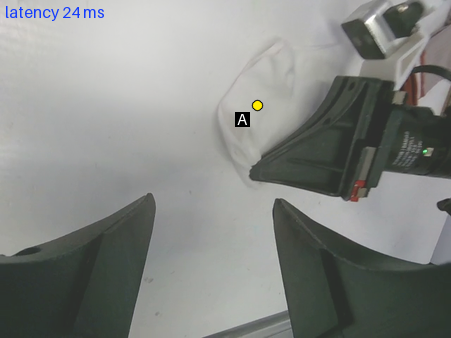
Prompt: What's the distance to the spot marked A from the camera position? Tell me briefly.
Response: Roughly 250mm from the viewpoint.

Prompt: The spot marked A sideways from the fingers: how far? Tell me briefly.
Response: I'd say 34mm to the right.

